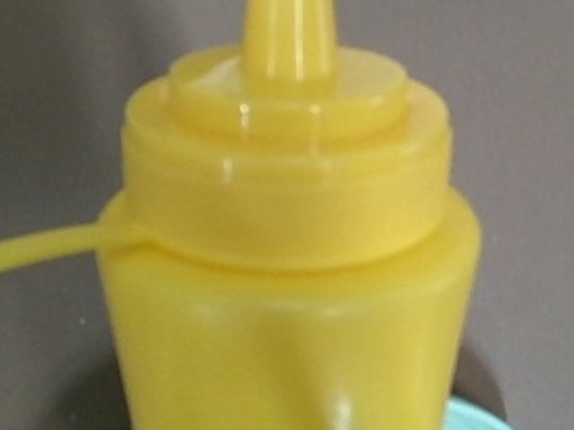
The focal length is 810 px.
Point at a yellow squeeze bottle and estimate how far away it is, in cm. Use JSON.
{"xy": [289, 293], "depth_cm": 8.2}
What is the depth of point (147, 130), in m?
0.084
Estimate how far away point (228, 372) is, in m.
0.085
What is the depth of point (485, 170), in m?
0.265
